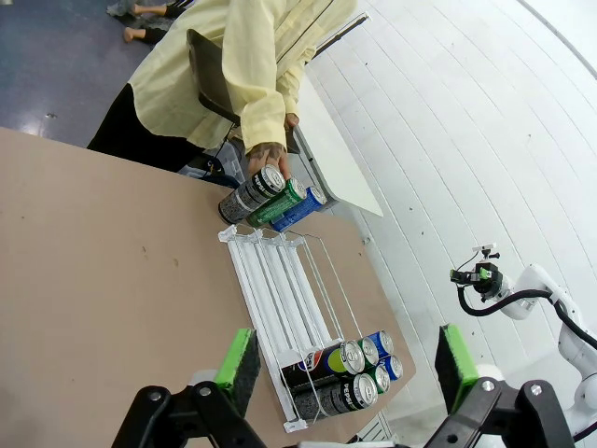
Which sits closer to the frame's left border: the edge blue can at <380, 338> or the dark can at <266, 184>? the dark can
With y measured upward from the image's bottom edge, is the y of the edge blue can at <380, 338> less than the y of the dark can at <266, 184>? yes
Scanning the photo from the right edge inward, does the edge blue can at <380, 338> show up later than the dark can at <266, 184>? no
